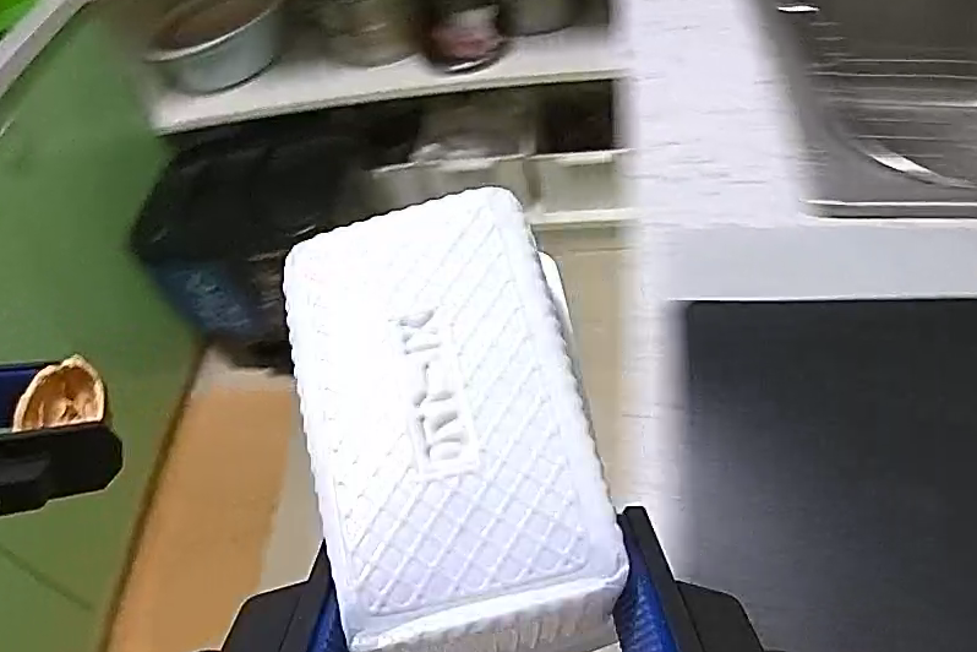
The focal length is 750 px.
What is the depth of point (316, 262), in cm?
11.6
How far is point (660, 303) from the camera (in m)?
0.324
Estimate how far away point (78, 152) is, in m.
1.098
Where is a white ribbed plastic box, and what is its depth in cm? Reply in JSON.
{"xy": [468, 520], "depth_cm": 9.9}
